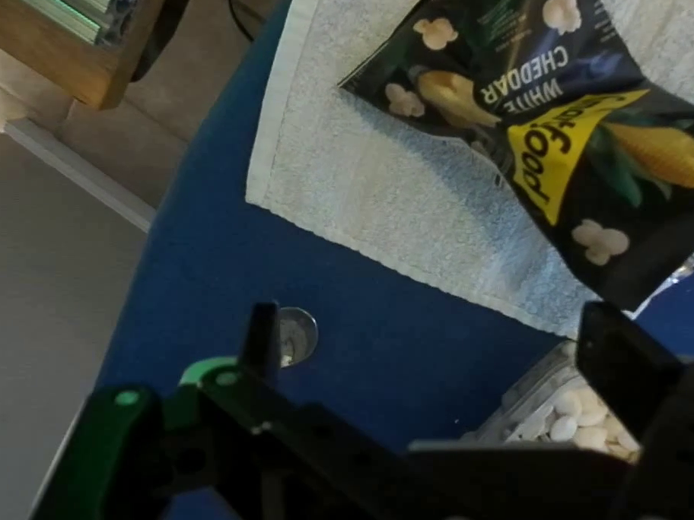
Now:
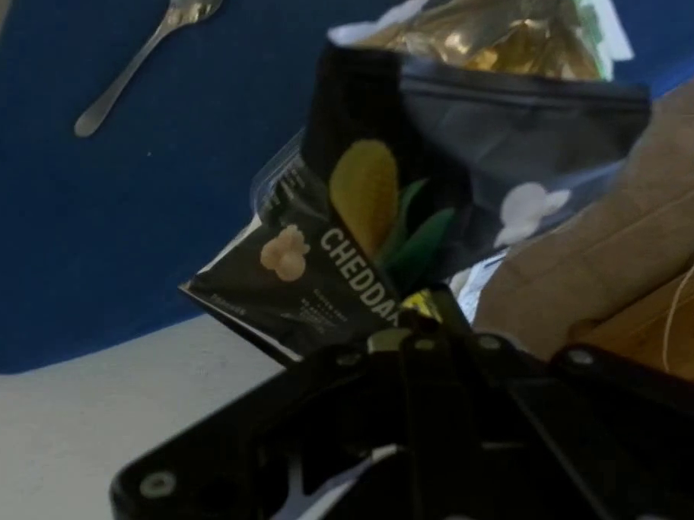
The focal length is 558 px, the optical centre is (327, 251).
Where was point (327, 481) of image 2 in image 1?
on the gripper
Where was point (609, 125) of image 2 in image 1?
moved
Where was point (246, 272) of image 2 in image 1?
moved
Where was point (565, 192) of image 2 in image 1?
moved
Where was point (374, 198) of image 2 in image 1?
moved
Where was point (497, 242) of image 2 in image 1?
moved
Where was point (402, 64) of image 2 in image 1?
moved
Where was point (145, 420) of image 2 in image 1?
out of view
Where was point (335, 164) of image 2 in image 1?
moved
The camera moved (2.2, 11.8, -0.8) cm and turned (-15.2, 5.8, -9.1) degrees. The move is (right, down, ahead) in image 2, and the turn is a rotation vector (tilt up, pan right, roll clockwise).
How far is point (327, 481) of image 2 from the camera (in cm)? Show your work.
In image 1: it moves with the camera, so can't triangulate
Estimated depth ≈ 11.7 cm
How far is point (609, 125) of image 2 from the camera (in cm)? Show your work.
In image 1: it moved, so can't triangulate
Estimated depth ≈ 12.4 cm
